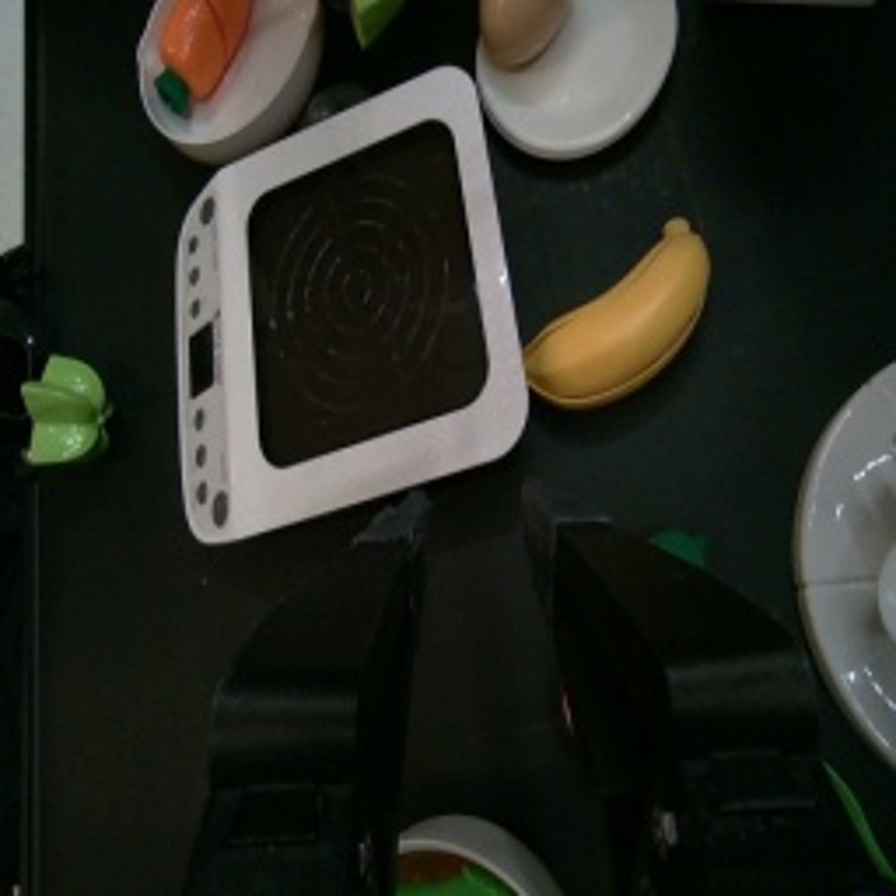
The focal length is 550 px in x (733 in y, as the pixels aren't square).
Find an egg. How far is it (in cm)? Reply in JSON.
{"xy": [516, 33], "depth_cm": 26.7}
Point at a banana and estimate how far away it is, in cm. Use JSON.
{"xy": [600, 351], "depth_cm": 23.1}
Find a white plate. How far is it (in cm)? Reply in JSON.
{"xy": [610, 61], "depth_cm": 27.5}
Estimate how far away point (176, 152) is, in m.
0.352
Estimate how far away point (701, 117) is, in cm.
26.8
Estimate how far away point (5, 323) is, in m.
0.348
